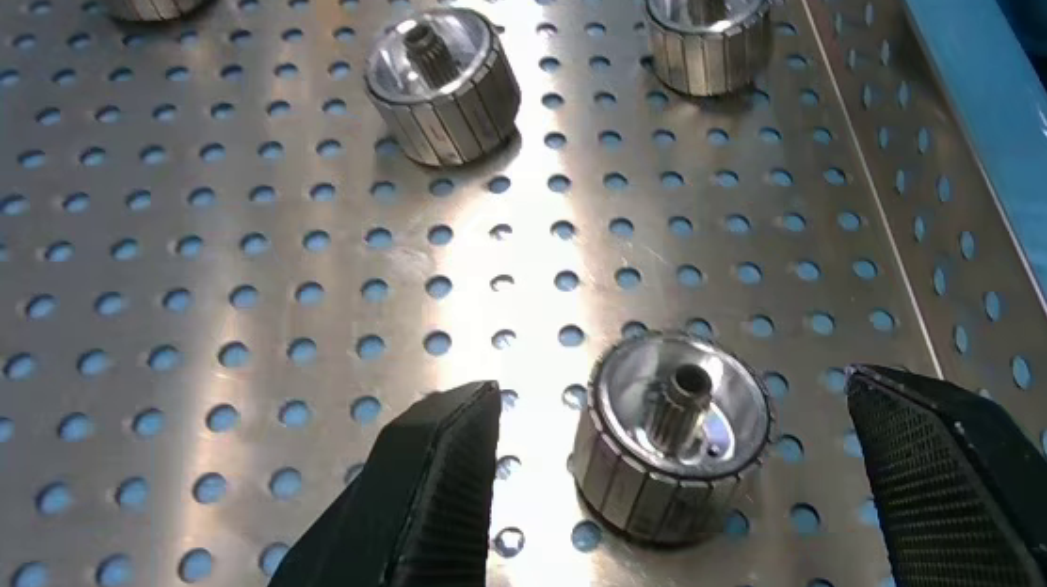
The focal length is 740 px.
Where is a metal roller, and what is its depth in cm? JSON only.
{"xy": [675, 424], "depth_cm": 12.9}
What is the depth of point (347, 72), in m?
0.226
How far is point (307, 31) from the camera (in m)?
0.234
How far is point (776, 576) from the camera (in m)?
0.148
